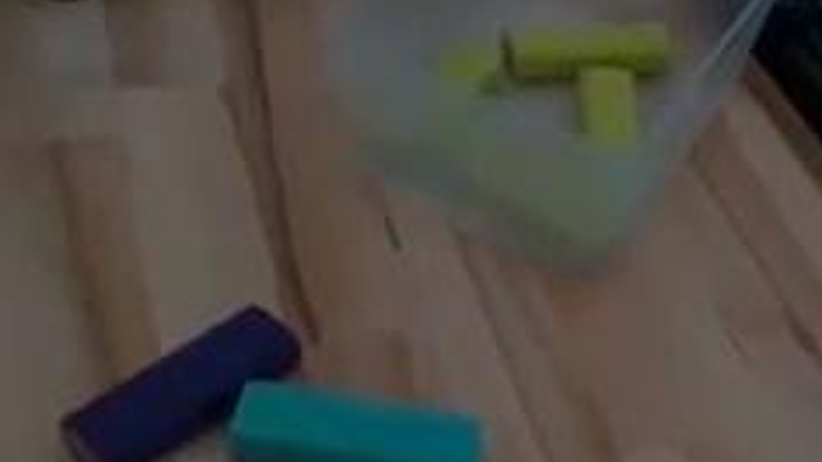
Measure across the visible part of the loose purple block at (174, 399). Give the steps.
True size ≈ 7.8 cm
Endpoints: (75, 460), (290, 329)
Size in pixels = √((290 - 75)² + (460 - 329)²) = 252 px
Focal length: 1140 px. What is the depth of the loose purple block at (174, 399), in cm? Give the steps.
Distance from the camera = focal length × true size / size in pixels = 1140 × 7.8 / 252 = 35.3 cm
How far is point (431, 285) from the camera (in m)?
0.41
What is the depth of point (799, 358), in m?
0.41
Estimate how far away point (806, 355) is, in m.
0.41
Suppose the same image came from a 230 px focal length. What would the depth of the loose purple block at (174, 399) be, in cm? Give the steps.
Distance from the camera = focal length × true size / size in pixels = 230 × 7.8 / 252 = 7.1 cm
